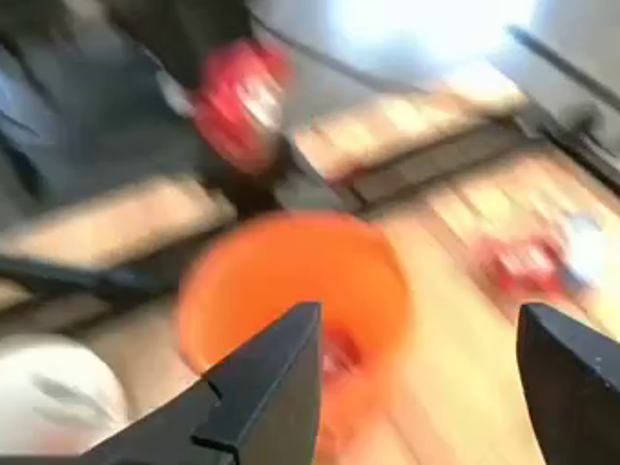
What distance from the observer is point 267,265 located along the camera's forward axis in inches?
19.27

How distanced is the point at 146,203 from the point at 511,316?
1.433 ft

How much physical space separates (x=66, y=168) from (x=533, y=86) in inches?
65.33

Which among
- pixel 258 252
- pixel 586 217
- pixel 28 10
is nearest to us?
pixel 28 10

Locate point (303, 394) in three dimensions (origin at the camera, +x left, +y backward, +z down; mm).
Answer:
(1, -88, 24)

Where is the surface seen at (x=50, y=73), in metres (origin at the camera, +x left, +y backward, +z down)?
(0.940, -2.289, -0.579)

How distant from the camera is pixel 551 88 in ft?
7.182

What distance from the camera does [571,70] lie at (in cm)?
226.1

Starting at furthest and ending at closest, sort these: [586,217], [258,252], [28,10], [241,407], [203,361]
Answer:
1. [586,217]
2. [258,252]
3. [203,361]
4. [28,10]
5. [241,407]

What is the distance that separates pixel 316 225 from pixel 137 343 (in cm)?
23.1

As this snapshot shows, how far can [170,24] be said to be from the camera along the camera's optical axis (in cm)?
28.4

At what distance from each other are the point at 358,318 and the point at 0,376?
27.3 centimetres

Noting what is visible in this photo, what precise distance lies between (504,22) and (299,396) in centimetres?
280.3

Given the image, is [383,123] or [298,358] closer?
[298,358]

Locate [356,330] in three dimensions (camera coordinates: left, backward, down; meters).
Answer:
(-0.041, -0.514, 0.085)

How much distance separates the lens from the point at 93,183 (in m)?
1.790

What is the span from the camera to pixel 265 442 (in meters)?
0.070

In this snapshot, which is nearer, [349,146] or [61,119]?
[349,146]

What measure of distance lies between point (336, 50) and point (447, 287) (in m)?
2.142

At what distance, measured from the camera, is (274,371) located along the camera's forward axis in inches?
3.08

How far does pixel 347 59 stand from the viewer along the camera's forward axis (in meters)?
2.494

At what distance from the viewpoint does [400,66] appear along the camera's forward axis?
7.896 ft

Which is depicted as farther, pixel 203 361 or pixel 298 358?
pixel 203 361
